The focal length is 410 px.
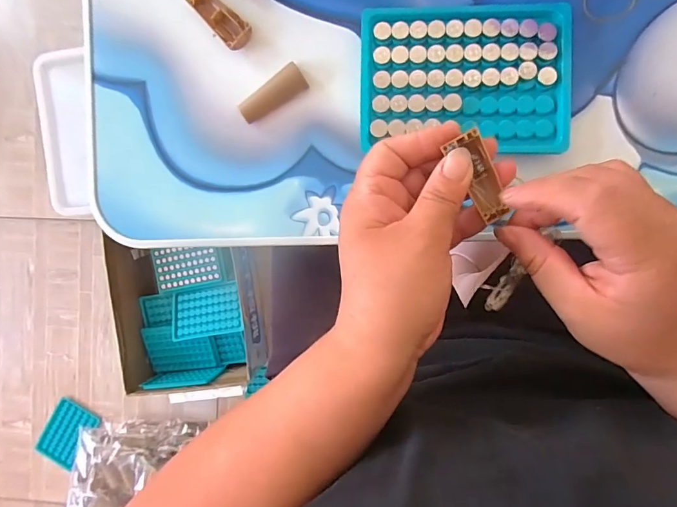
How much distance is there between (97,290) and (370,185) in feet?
2.75

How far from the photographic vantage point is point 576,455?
0.612 ft

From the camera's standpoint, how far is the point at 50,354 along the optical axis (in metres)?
0.87

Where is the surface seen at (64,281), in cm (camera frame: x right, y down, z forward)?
(-56.9, 5.6, 87.0)

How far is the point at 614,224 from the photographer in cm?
17.1

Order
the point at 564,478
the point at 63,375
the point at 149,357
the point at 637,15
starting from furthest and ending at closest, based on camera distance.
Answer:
the point at 63,375 → the point at 149,357 → the point at 637,15 → the point at 564,478

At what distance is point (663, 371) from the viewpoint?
202 millimetres

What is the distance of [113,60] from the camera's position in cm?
29.5

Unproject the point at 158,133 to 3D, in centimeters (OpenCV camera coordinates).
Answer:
(-12.9, -8.6, 29.6)

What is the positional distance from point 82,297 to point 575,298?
92.2cm

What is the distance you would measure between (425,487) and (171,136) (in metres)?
0.27

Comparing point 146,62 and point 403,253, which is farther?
point 146,62

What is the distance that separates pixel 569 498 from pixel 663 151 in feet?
0.74

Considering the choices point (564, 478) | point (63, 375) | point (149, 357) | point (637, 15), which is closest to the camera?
point (564, 478)

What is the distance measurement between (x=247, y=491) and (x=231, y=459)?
18 mm

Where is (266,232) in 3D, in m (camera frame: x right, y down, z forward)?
(-0.050, -0.015, 0.290)

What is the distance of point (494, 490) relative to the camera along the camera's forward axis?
17.3 cm

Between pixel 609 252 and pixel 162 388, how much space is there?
0.73 metres

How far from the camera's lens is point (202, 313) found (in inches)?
30.39

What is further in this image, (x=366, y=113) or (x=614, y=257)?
(x=366, y=113)

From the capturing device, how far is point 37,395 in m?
0.88

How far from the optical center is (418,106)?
10.37 inches

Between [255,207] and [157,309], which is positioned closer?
[255,207]
